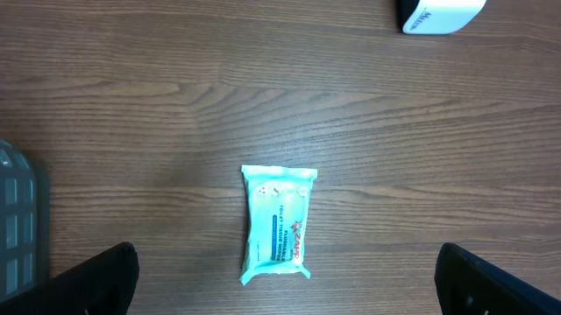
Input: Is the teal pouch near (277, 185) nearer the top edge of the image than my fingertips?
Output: yes
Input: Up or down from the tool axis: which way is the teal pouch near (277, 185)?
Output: down
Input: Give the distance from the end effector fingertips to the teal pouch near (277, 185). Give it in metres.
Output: 0.230
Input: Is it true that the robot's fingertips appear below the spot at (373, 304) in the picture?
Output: no
